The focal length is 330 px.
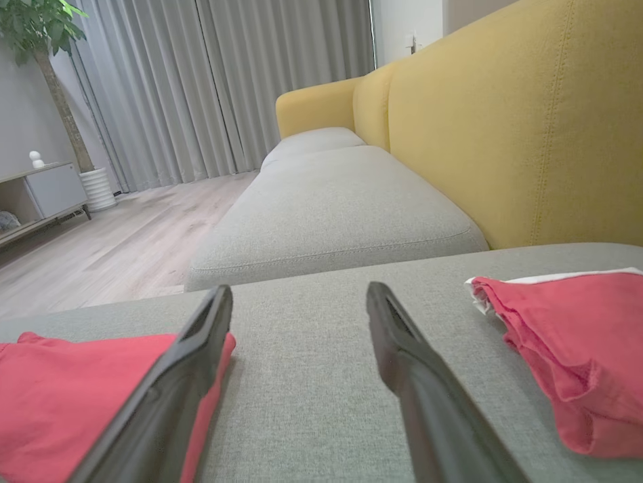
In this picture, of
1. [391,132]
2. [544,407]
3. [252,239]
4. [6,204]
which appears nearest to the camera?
[544,407]

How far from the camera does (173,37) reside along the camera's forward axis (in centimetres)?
319.4

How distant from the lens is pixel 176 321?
346mm

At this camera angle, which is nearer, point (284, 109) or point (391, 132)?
point (391, 132)

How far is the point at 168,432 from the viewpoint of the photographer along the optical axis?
0.06 m

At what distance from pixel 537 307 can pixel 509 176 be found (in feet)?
1.30

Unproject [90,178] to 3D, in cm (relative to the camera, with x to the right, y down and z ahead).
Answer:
(-205.5, -56.9, 283.4)

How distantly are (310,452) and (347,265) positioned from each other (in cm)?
39.1

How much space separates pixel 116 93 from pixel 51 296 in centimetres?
279.1

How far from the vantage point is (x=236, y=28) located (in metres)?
3.19

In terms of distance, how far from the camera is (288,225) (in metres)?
0.65

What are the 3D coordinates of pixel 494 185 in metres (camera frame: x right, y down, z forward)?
(0.293, -0.094, 0.595)

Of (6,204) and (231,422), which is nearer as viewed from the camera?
(231,422)

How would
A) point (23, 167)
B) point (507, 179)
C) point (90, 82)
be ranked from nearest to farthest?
point (507, 179) → point (23, 167) → point (90, 82)

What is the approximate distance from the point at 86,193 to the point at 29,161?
0.48m

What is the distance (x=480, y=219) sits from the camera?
0.65 m

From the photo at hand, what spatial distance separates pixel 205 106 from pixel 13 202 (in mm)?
1935

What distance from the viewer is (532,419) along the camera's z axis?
0.19m

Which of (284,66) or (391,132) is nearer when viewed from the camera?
(391,132)

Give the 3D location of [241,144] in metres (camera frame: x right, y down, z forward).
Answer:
(-0.852, -1.020, 3.555)

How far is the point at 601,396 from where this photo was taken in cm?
16.0

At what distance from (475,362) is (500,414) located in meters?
0.04

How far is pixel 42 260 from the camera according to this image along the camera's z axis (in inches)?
72.97
